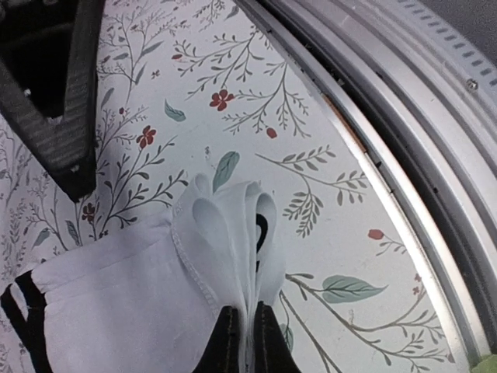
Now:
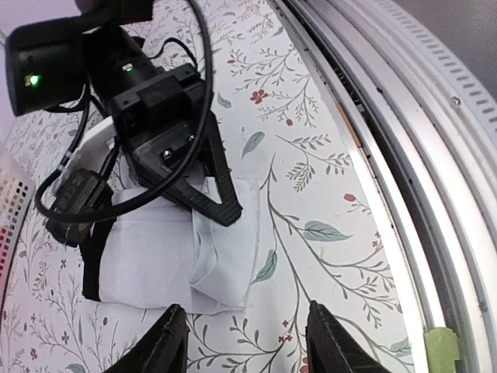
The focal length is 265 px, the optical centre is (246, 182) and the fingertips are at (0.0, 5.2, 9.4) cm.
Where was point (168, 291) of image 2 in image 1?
out of view
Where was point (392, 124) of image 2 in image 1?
[405, 118]
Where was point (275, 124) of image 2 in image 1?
[252, 138]
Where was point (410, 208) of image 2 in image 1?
[441, 227]
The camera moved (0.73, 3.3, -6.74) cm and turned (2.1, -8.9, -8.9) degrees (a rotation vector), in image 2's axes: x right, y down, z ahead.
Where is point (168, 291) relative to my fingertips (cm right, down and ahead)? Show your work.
Match in image 1: out of view, so can't triangulate
Depth by eye ≈ 17.9 cm
Right of the camera ≈ -5.7 cm
Down from the camera ≈ 8.0 cm
From the fingertips = (right, down, depth) - fingertips = (-5.7, 8.0, 17.9) - (0.0, 5.2, 9.4) = (-5.7, 2.8, 8.5) cm
Is that point where the fingertips would close? no
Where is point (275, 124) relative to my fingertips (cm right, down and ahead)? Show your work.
Match in image 1: (252, 138)
Lens distortion: small
Corrected for the turn = (252, 138) rotated by (-2.1, 8.9, 8.9) degrees = (299, 152)
Disparity in y = 152 - 124 = 28 px
Pixels from centre = 152 - 182 = -30 px
Depth = (focal length · move down - pixels from centre · move ahead) / disparity = (265 · 3.3 - (-30) · (-6.74)) / 28 = (874.5 - 202.2) / 28 = 672.3 / 28 = 24.0 cm
Right of the camera ≈ 2.7 cm
Down from the camera ≈ -5.4 cm
From the fingertips = (right, down, depth) - fingertips = (2.7, -5.4, 24.0) - (0.0, 5.2, 9.4) = (2.7, -10.6, 14.6) cm
Is that point where the fingertips would close? no
